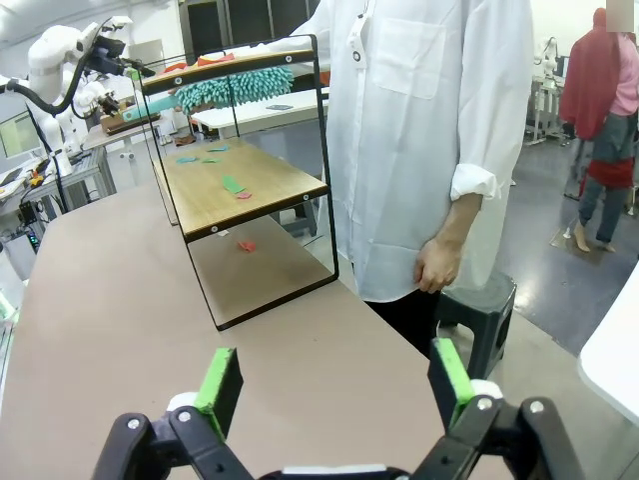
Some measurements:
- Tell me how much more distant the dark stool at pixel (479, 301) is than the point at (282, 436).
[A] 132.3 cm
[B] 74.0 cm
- [B] 74.0 cm
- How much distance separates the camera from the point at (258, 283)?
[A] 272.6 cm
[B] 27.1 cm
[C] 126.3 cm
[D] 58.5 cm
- [D] 58.5 cm
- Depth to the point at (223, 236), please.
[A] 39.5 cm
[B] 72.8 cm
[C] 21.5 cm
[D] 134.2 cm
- [B] 72.8 cm
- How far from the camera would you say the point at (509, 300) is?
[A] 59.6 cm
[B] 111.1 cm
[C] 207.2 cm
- [B] 111.1 cm
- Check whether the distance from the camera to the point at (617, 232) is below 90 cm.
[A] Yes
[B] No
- [B] No
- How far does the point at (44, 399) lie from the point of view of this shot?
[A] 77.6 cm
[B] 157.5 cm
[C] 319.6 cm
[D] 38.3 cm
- [D] 38.3 cm
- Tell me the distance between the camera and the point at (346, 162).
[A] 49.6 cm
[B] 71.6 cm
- [B] 71.6 cm
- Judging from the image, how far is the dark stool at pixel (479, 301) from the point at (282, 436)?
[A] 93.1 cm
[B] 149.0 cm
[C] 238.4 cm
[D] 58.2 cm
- [A] 93.1 cm
